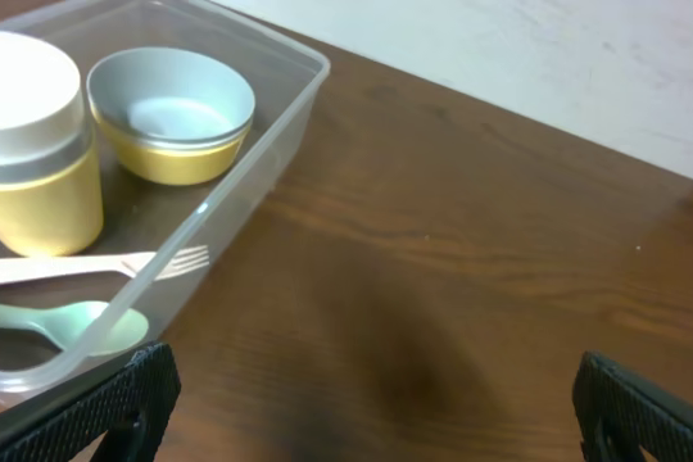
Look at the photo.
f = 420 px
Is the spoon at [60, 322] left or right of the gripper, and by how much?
Left: 17.6 centimeters
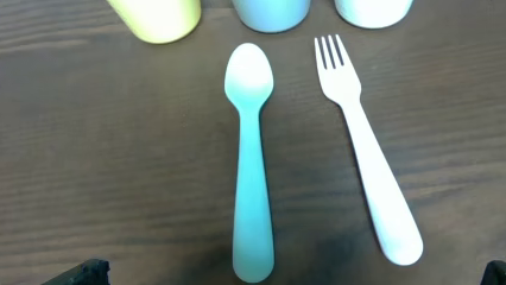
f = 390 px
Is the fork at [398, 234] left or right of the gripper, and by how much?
Right: 5.9 centimeters
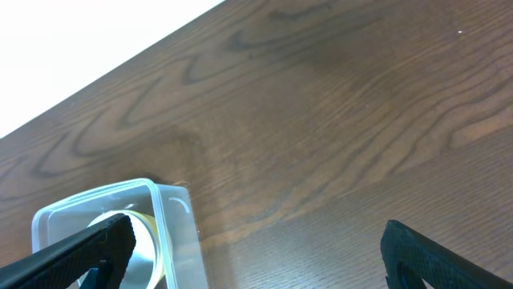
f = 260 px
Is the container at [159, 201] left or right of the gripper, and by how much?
Left: 10.7 centimeters
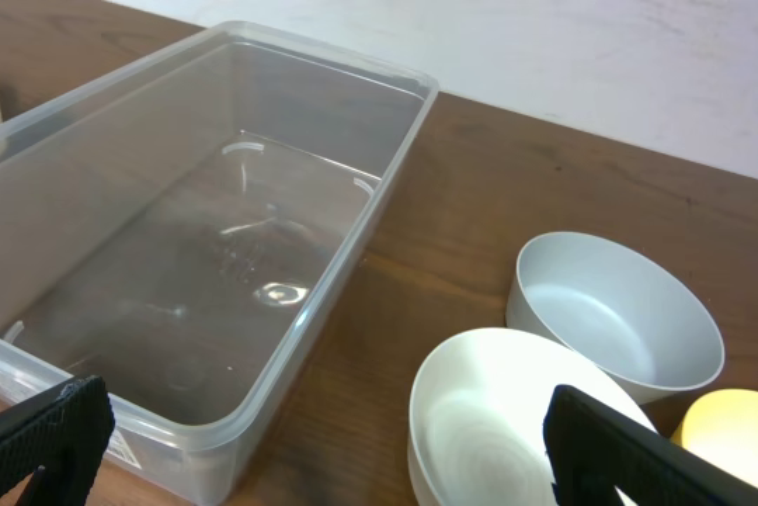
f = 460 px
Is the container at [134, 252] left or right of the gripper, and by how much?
Left: 12.8 centimeters
